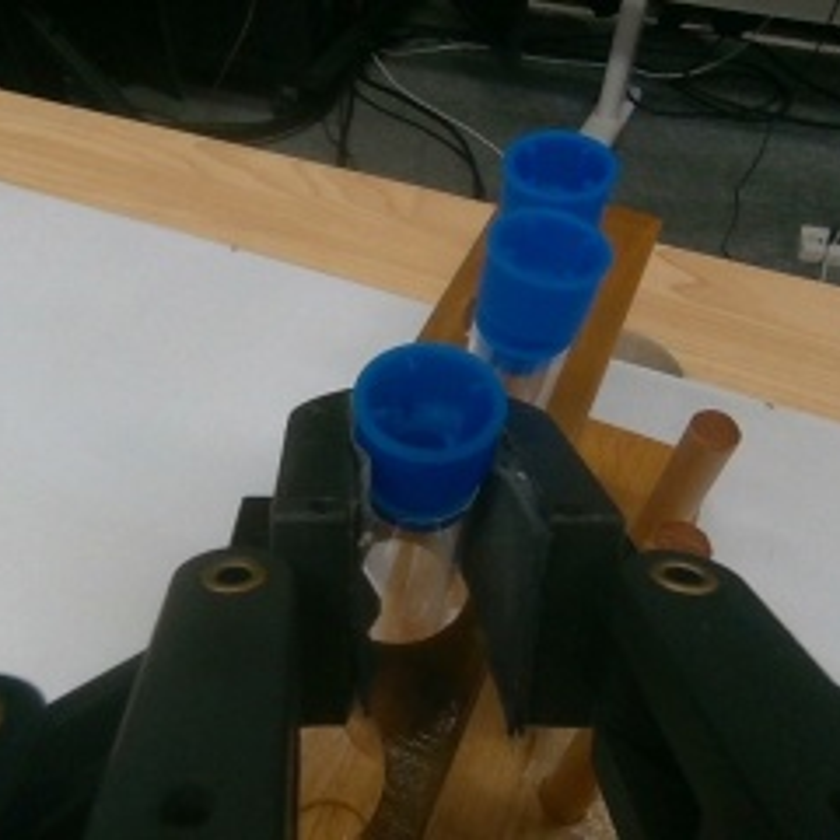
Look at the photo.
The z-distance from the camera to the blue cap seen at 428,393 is 87mm.
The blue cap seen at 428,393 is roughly 15mm across.
